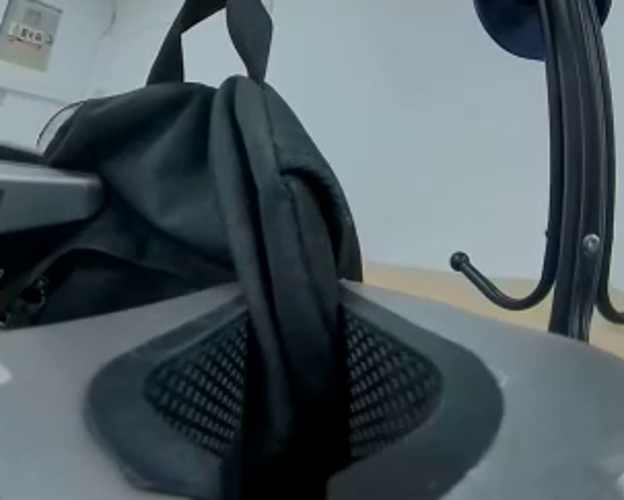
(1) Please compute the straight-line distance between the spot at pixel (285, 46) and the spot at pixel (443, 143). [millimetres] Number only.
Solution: 955
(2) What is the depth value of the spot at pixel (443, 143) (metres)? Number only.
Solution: 1.191
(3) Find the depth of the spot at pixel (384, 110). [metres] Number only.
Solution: 1.254
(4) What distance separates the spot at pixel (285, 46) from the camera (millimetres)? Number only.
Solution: 1368
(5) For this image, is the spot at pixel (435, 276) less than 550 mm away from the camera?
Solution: no
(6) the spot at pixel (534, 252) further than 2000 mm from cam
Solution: no
